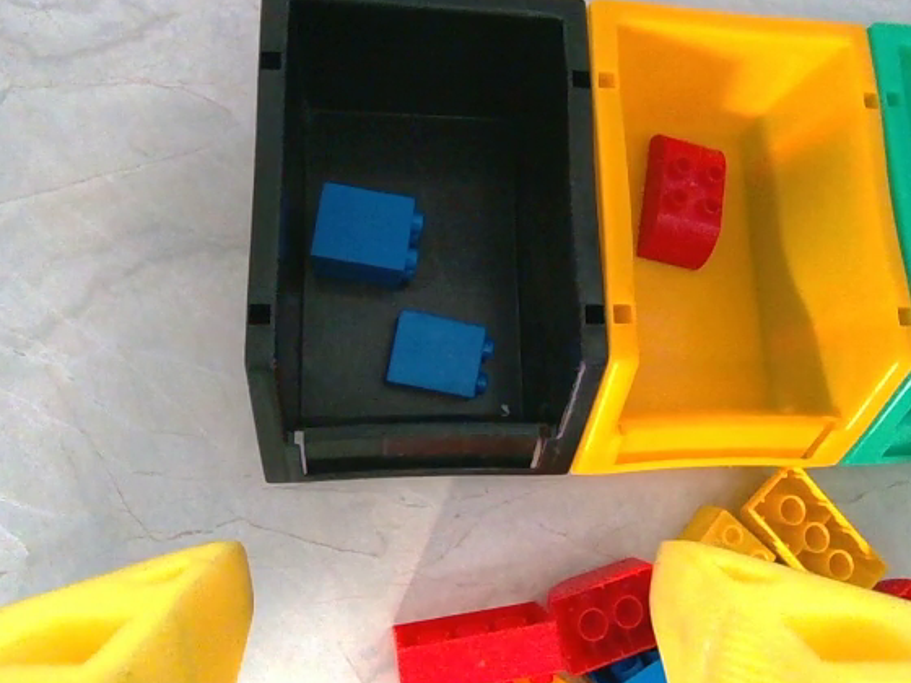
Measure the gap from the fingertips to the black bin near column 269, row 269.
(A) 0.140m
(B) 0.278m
A
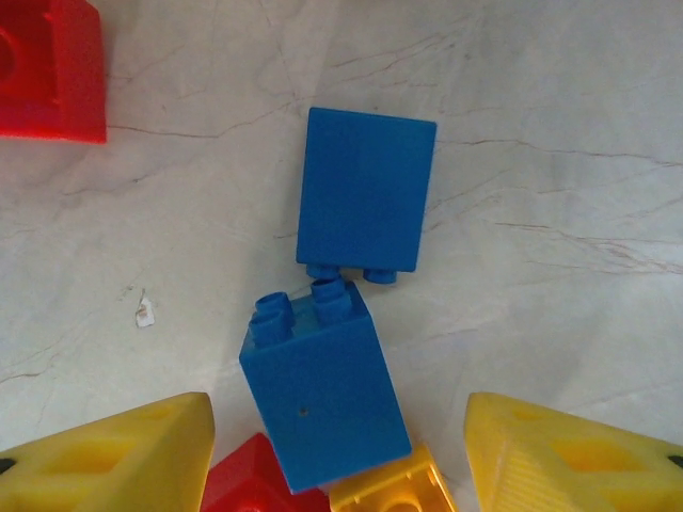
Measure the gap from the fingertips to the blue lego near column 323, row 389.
0.007m
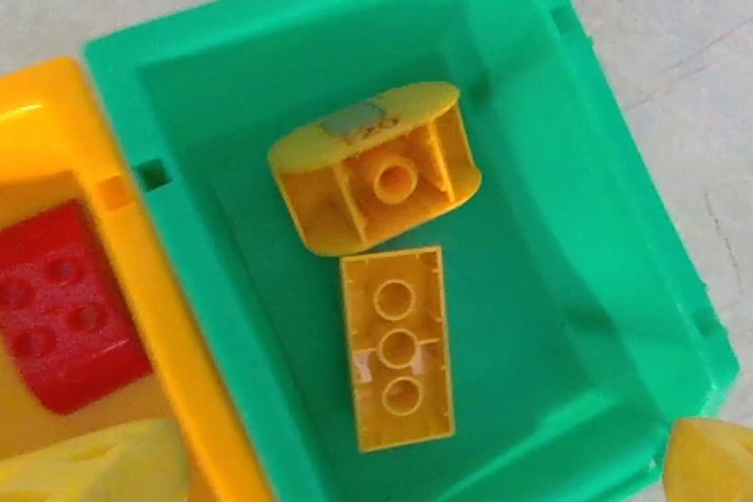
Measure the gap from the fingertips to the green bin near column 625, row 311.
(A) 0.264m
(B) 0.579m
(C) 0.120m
C
